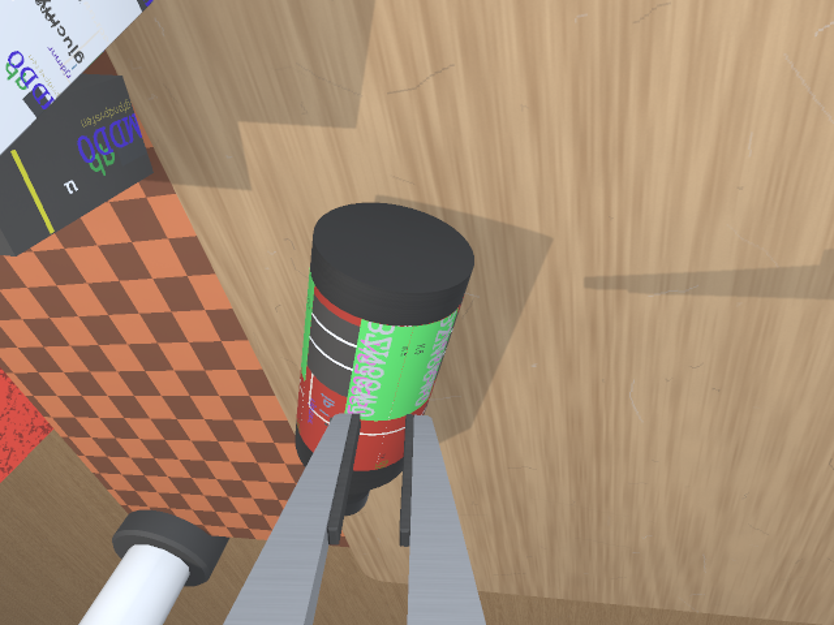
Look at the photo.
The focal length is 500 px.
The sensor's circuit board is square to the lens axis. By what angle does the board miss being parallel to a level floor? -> about 38 degrees
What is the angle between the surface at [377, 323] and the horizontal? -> about 5 degrees
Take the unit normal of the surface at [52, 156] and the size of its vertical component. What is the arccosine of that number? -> about 90 degrees
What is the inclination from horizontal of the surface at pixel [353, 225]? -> about 90 degrees
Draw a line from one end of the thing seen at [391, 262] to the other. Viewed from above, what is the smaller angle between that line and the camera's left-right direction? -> about 78 degrees
